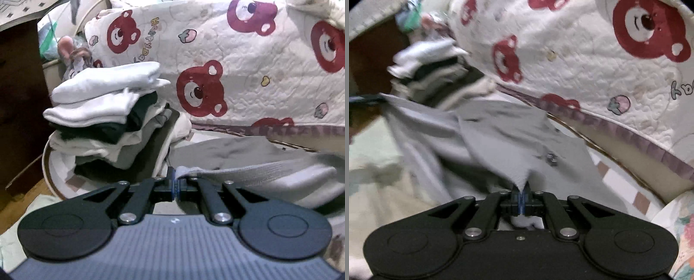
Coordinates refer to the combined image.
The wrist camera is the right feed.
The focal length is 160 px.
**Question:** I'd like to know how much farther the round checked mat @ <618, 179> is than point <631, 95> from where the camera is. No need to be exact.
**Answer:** around 6 centimeters

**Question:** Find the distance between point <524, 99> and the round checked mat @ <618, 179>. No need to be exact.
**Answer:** around 48 centimeters

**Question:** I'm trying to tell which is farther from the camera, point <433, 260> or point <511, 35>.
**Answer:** point <511, 35>

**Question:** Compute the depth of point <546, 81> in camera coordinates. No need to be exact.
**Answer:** around 57 centimeters

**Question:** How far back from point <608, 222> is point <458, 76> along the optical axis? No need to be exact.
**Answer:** around 55 centimeters

